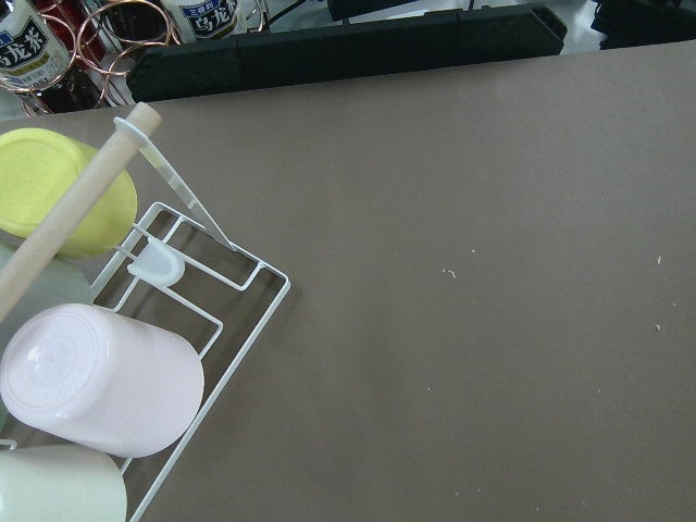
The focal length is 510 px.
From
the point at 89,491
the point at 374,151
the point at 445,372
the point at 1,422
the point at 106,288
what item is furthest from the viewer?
the point at 374,151

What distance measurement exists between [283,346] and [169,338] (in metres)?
0.12

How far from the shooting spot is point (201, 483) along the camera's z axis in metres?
0.36

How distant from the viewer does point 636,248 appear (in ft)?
1.33

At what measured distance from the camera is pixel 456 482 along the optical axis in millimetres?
355

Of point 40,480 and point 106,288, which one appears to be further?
point 106,288

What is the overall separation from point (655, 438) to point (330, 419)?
0.23 m

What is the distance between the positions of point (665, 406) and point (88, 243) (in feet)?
1.35

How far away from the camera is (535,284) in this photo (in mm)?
398

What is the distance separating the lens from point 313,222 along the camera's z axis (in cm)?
41.9

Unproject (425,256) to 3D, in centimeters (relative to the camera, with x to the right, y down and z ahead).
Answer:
(6.2, -0.6, 40.7)

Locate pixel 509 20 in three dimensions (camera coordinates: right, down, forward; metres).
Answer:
(0.136, -0.206, 0.427)

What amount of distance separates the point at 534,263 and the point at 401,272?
0.11m

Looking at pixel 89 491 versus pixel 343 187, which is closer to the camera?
pixel 89 491

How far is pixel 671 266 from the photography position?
1.311ft

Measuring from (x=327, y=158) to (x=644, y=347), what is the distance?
292 millimetres

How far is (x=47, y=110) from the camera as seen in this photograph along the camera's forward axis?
1.585ft

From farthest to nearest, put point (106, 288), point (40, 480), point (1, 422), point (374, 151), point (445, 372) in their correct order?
1. point (374, 151)
2. point (106, 288)
3. point (445, 372)
4. point (1, 422)
5. point (40, 480)

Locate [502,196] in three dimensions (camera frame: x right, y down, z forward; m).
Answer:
(0.129, -0.056, 0.422)

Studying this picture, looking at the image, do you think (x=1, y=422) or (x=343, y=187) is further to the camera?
(x=343, y=187)

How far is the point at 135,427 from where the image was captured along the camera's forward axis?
25.3cm

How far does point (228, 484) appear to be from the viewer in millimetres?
358

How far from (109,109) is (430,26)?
0.29 meters
